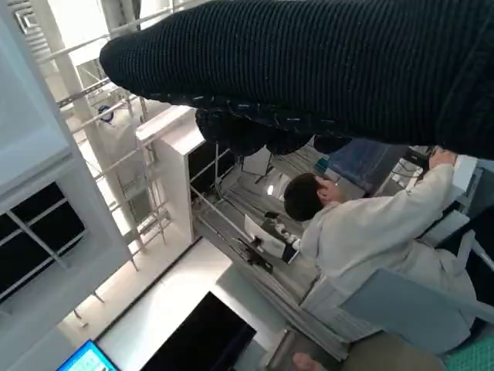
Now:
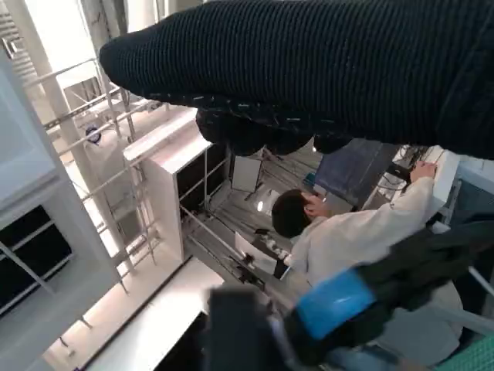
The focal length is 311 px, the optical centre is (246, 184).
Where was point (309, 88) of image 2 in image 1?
on the gripper
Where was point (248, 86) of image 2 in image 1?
on the gripper
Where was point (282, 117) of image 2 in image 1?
on the gripper
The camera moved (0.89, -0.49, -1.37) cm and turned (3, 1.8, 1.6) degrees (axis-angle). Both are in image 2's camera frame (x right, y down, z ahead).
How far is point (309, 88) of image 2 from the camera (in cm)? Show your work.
Match in image 1: it moves with the camera, so can't triangulate
Estimated depth ≈ 6.3 cm
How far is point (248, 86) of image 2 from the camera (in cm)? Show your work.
Match in image 1: it moves with the camera, so can't triangulate
Estimated depth ≈ 6.9 cm
